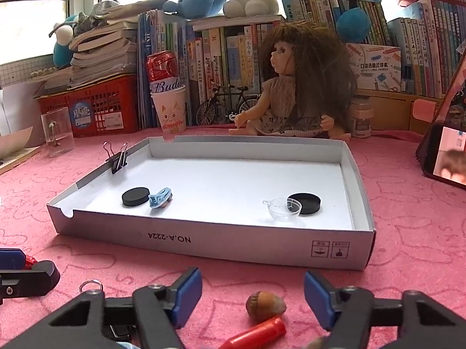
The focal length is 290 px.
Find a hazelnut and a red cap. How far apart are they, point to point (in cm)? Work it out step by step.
Hazelnut: pixel (265, 304), depth: about 16.3 cm
Red cap: pixel (256, 335), depth: about 14.7 cm
Difference across the image: about 1.4 cm
Depth difference = 16.3 - 14.7 = 1.6 cm
Total distance = sqrt(difference across the image^2 + depth difference^2) = sqrt(1.4^2 + 1.6^2) = 2.1 cm
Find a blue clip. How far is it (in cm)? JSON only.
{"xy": [159, 198], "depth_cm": 28.6}
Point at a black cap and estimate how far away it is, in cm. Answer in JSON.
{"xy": [309, 204], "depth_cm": 28.0}
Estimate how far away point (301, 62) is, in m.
0.430
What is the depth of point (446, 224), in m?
0.247
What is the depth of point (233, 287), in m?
0.195
